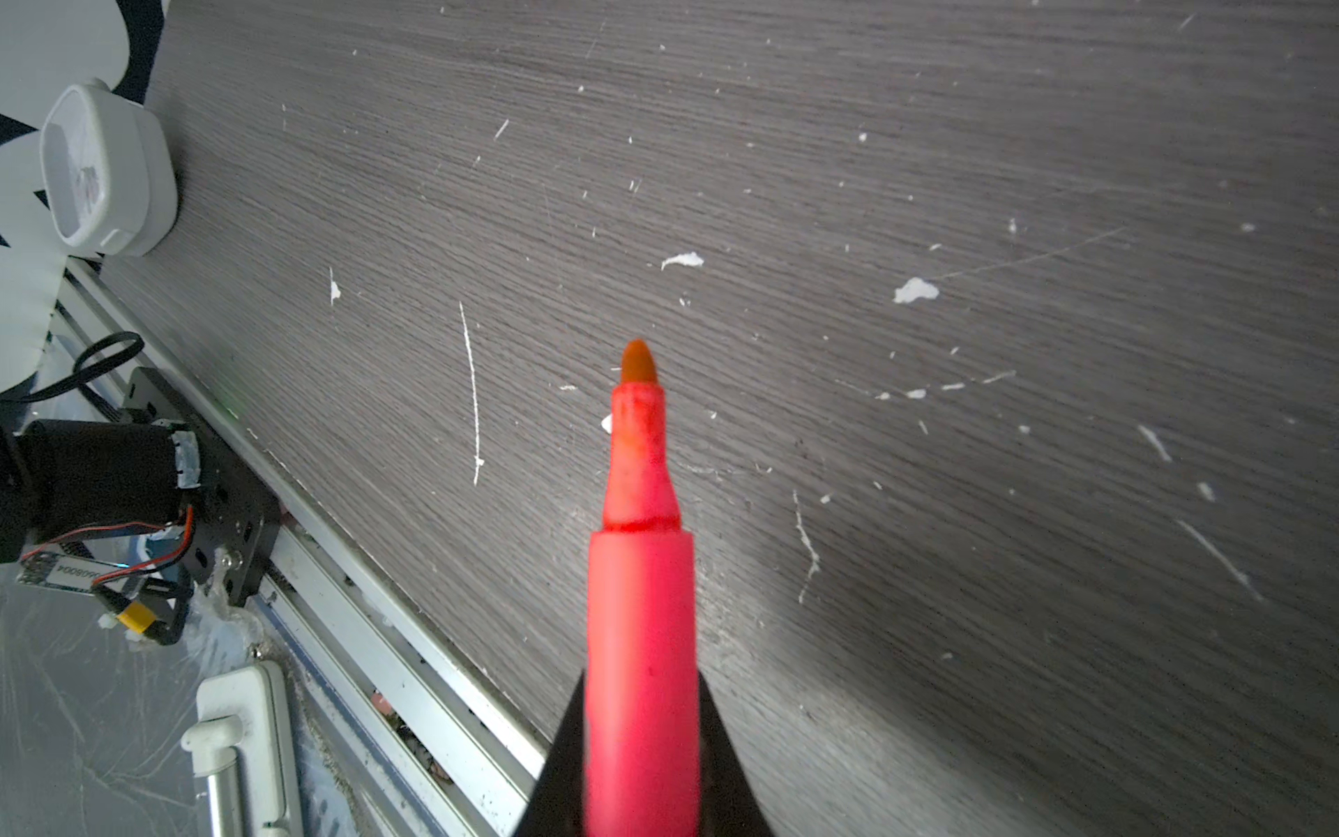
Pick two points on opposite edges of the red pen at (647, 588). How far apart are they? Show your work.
Actual span ≈ 1.5 cm
Edges: (588, 588), (694, 588)
Span in pixels = 694 - 588 = 106 px
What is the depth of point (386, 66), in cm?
25.2
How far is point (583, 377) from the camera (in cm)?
18.5
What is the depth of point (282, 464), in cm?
27.0
